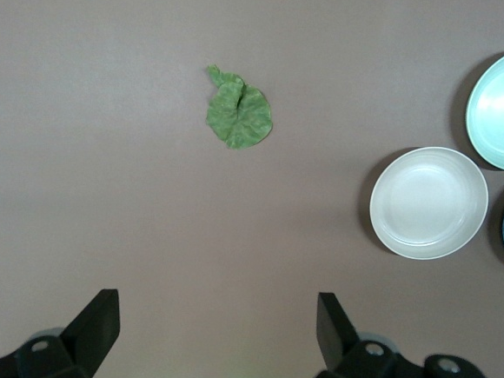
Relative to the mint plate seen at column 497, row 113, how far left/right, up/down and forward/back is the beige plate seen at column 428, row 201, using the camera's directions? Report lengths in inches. left by 3.7 / down by 5.8 / forward by 1.3
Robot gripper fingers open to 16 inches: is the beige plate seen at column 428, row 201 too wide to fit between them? no
